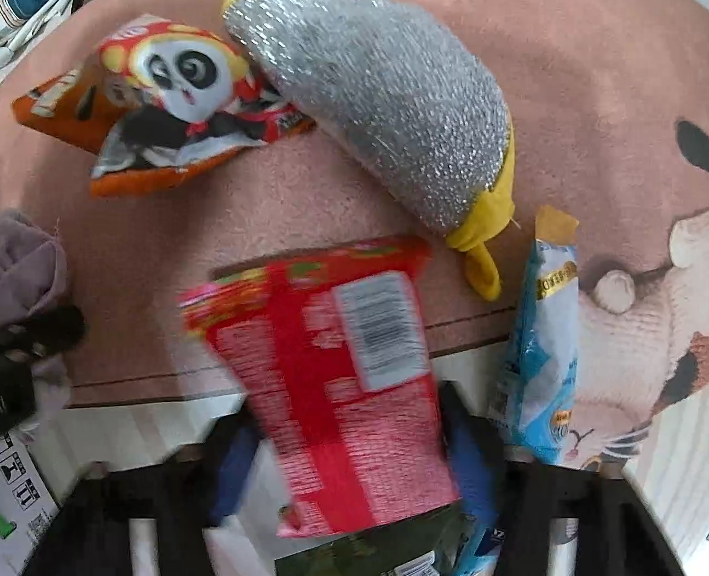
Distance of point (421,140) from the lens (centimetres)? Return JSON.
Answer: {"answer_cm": 8.2}
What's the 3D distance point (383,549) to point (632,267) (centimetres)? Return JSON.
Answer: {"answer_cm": 17.3}
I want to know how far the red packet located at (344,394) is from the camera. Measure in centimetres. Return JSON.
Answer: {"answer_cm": 10.0}
